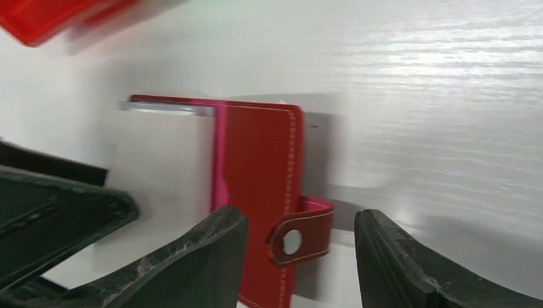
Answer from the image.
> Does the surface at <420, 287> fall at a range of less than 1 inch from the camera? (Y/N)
N
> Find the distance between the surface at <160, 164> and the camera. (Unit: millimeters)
Its depth is about 250 millimeters.
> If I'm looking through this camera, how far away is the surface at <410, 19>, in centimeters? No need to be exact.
It's about 18 centimeters away.
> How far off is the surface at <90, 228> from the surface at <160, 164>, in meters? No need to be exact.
~0.05 meters
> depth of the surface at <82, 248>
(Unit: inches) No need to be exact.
Close to 8 inches.
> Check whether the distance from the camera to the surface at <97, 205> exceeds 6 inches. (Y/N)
Y
